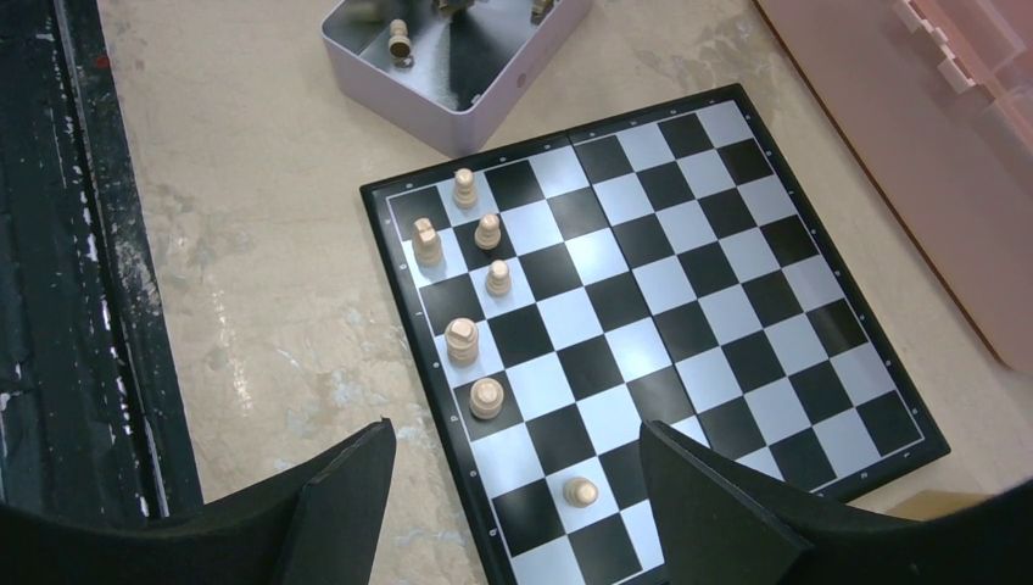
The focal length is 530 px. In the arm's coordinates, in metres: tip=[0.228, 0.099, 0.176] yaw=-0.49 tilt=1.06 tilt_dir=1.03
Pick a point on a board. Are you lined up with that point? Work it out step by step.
Board: pixel (682, 317)
Spot straight below the gripper: (492, 451)
Gap right in the picture ≈ 0.116 m
Gap up in the picture ≈ 0.079 m
Picture right, in the arm's axes = (cos(yaw), sin(yaw)) = (cos(-0.49), sin(-0.49)) = (0.882, -0.471)
Picture up, in the arm's axes = (-sin(yaw), cos(yaw)) = (0.471, 0.882)
Move = gap right × picture right + gap up × picture up = 0.116 × (0.882, -0.471) + 0.079 × (0.471, 0.882) = (0.140, 0.015) m
New position = tip + move = (0.228, 0.099) + (0.140, 0.015) = (0.368, 0.114) m
Length of the move = √(0.140² + 0.015²) = 0.141 m
Lined up (within 0.02 m)? 0.141 ≥ 0.02, so no
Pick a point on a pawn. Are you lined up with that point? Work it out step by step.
Pawn: pixel (464, 194)
Spot straight below the gripper: (492, 451)
Gap right in the picture ≈ -0.019 m
Gap up in the picture ≈ 0.154 m
Picture right, in the arm's axes = (cos(yaw), sin(yaw)) = (cos(-0.49), sin(-0.49)) = (0.882, -0.471)
Picture up, in the arm's axes = (-sin(yaw), cos(yaw)) = (0.471, 0.882)
Move = gap right × picture right + gap up × picture up = -0.019 × (0.882, -0.471) + 0.154 × (0.471, 0.882) = (0.056, 0.145) m
New position = tip + move = (0.228, 0.099) + (0.056, 0.145) = (0.284, 0.244) m
Length of the move = √(0.056² + 0.145²) = 0.155 m
Lined up (within 0.02 m)? 0.155 ≥ 0.02, so no
